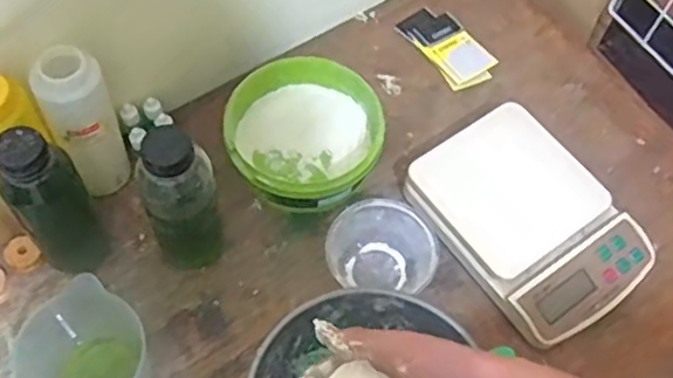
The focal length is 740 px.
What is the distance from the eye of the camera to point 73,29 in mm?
662

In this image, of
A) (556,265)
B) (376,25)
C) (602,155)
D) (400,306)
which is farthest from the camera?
(376,25)

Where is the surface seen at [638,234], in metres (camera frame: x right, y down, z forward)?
(0.294, 0.044, 0.732)

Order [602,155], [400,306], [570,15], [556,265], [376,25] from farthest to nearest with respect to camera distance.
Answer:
[570,15]
[376,25]
[602,155]
[556,265]
[400,306]

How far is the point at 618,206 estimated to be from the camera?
74.1 cm

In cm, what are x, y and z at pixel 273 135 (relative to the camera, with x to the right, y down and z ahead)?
(-6.9, -5.9, 81.7)

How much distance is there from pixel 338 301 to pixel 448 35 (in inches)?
15.18

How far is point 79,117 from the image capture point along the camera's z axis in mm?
648

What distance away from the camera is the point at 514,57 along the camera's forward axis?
86.3 centimetres

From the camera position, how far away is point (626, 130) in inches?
32.83

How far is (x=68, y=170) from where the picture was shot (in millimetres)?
622

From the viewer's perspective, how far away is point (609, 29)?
0.955 m

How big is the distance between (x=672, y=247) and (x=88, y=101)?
0.578 meters

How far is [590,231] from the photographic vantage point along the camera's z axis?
2.397 feet

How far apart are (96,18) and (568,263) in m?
0.494

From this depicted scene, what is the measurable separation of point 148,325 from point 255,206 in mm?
160

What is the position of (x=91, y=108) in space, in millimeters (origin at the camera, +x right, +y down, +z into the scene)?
(-215, -71, 651)

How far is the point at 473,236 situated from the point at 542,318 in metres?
0.098

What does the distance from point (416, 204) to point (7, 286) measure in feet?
1.329

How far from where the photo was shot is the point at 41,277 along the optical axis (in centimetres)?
71.8

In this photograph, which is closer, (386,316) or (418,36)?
(386,316)

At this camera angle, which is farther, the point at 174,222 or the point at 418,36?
the point at 418,36

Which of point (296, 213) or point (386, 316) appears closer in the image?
point (386, 316)
